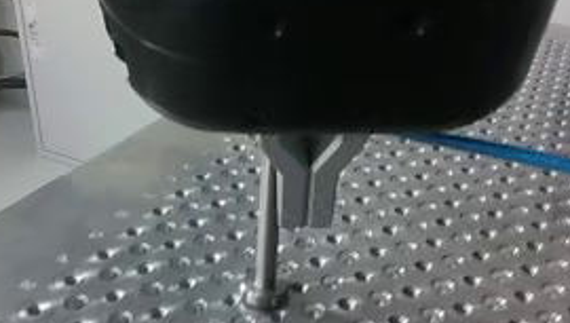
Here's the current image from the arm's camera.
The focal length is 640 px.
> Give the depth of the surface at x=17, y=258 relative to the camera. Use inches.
It's 10.2 in away.
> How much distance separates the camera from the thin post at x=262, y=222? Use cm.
I'd estimate 23.2 cm.
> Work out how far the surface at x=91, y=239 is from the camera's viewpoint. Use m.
Approximately 0.276 m.
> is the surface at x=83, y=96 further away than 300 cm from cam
No
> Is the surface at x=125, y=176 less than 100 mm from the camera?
No
